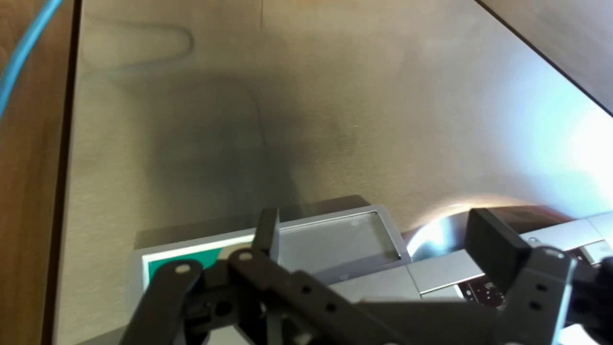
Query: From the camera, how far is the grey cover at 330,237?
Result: 24.6 centimeters.
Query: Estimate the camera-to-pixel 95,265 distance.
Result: Maybe 21.4 centimeters.
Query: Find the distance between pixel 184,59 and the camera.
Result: The depth is 35.2 centimeters.
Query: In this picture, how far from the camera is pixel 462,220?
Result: Estimated at 28.3 centimeters.
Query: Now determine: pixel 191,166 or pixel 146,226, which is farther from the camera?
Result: It's pixel 191,166.
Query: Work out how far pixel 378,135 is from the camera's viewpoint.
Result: Pixel 378,135 sits about 32.8 centimeters away.
